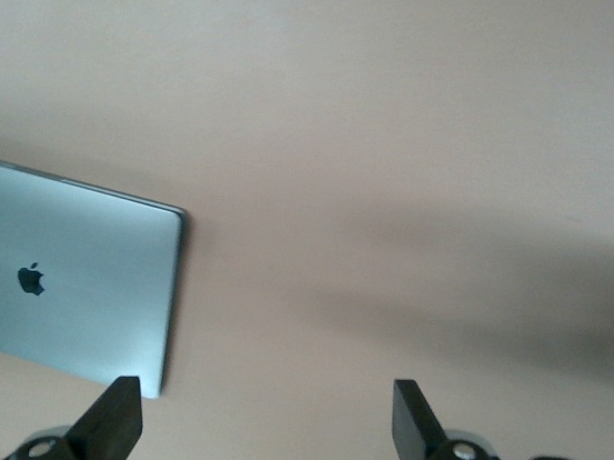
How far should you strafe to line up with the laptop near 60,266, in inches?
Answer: Left by 8.8 inches.
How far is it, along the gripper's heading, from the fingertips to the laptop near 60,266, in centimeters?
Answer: Approx. 26.4 centimeters.
